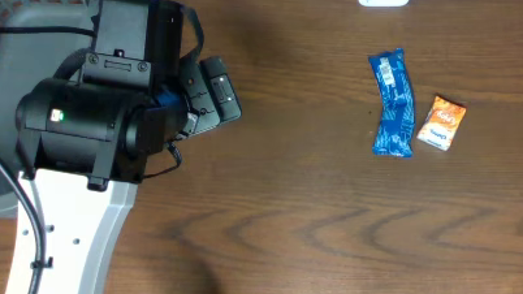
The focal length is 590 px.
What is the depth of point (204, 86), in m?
0.57
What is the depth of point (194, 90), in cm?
57.4
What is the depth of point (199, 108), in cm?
57.7
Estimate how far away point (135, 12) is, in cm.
44.2
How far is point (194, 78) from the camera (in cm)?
57.3
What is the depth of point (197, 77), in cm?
57.3
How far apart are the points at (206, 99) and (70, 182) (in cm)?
20.4
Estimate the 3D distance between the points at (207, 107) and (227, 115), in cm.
2.7
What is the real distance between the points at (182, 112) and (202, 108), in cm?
3.6
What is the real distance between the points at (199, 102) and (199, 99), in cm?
0.3
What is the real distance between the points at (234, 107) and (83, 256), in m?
0.24
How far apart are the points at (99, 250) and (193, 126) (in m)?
0.20
